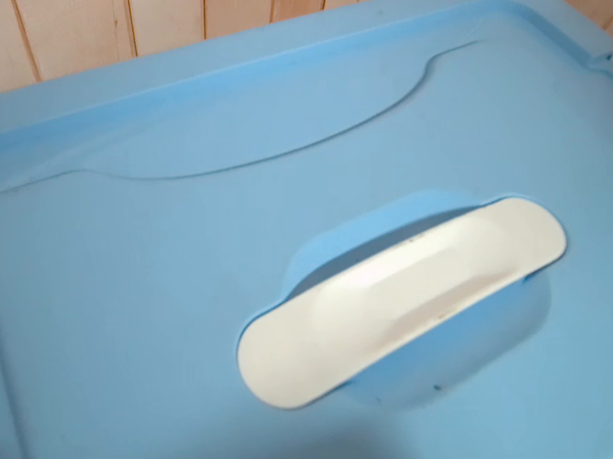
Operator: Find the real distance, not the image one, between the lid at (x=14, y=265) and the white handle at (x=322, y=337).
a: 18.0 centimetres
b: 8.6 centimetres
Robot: b
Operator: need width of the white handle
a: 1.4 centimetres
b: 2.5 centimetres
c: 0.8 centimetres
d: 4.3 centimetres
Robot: b
